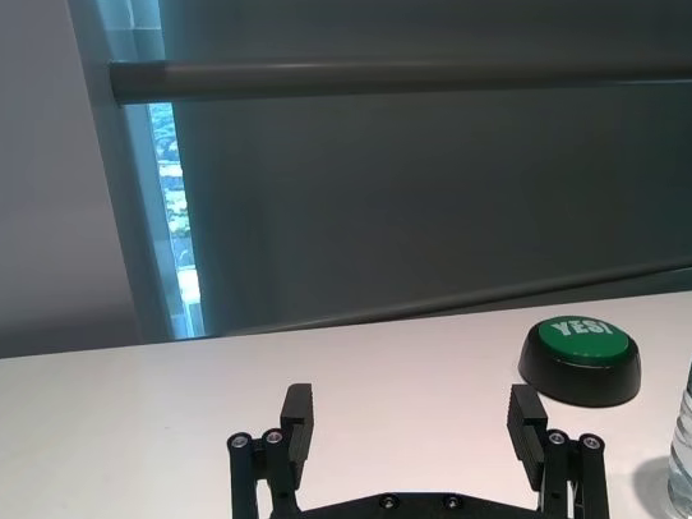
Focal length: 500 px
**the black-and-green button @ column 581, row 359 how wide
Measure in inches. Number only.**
3.2

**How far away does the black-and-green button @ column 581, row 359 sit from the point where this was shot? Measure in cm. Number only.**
33.5

